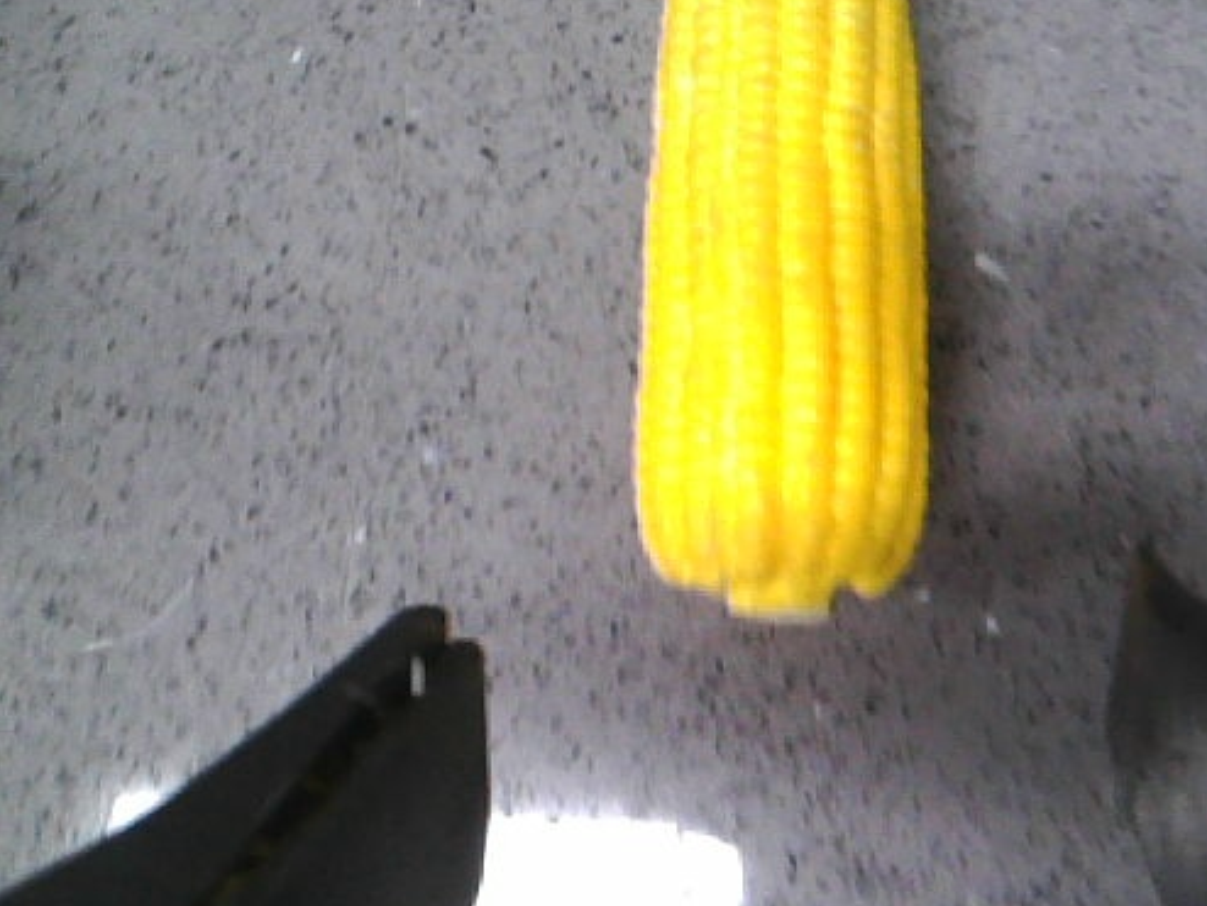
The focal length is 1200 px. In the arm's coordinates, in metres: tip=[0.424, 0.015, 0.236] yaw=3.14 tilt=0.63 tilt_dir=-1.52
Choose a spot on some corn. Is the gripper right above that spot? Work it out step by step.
Corn: at (785, 372)
Going straight down, the gripper lands at: (825, 689)
Offset right in the picture ≈ -0.004 m
Offset up in the picture ≈ 0.050 m
Picture right, in the arm's axes = (cos(yaw), sin(yaw)) = (cos(3.14), sin(3.14)) = (-1.000, 0.002)
Picture up, in the arm's axes = (-sin(yaw), cos(yaw)) = (-0.002, -1.000)
Move = offset right · picture right + offset up · picture up = -0.004 · (-1.000, 0.002) + 0.050 · (-0.002, -1.000) = (0.004, -0.050) m
Goal = tip + move = (0.424, 0.015) + (0.004, -0.050) = (0.428, -0.035) m
Length of the move = √(0.004² + (-0.050)²) = 0.050 m
Lined up (within 0.02 m)? 0.050 ≥ 0.02, so no
